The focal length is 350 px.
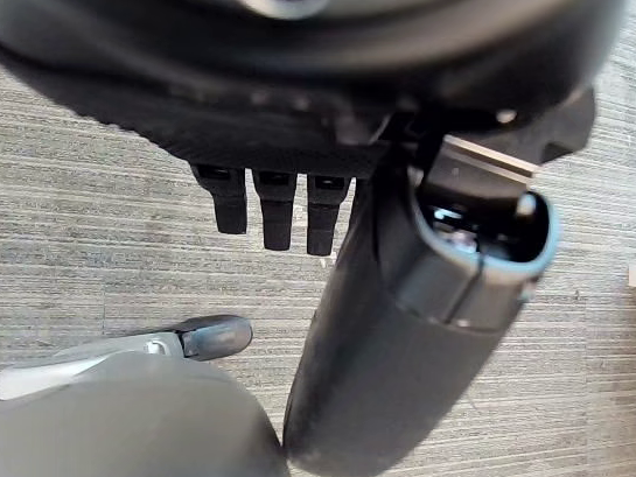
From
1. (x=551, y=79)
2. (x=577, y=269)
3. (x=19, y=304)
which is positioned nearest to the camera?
(x=551, y=79)

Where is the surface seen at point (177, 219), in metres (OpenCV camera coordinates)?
(-0.246, -0.032, 0.643)

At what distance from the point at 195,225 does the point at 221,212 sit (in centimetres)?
51.8

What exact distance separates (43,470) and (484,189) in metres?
0.16

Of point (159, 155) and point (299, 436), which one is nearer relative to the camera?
point (299, 436)

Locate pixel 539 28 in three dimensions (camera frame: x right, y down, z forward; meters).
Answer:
(0.026, -0.025, 0.042)

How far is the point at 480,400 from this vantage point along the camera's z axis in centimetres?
71.0

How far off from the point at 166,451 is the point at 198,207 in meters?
0.58

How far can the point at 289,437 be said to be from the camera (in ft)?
0.38

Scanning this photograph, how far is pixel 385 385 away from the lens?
0.08 meters

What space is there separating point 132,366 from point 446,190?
250mm

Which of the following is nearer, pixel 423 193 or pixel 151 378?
pixel 423 193

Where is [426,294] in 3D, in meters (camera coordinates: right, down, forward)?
(0.019, 0.010, 0.060)

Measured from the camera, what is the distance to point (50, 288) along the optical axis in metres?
0.59

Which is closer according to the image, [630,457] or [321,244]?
[321,244]

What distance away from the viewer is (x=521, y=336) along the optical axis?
74.7 centimetres

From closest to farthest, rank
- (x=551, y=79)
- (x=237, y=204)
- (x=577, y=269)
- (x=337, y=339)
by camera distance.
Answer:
(x=551, y=79)
(x=337, y=339)
(x=237, y=204)
(x=577, y=269)

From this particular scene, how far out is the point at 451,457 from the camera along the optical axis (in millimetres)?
683

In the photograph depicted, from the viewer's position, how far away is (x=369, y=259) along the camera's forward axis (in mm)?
67

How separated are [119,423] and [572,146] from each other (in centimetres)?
18.2

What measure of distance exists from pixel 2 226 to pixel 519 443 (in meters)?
1.04

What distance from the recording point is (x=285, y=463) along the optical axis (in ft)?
0.42

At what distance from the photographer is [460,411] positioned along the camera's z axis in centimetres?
70.2
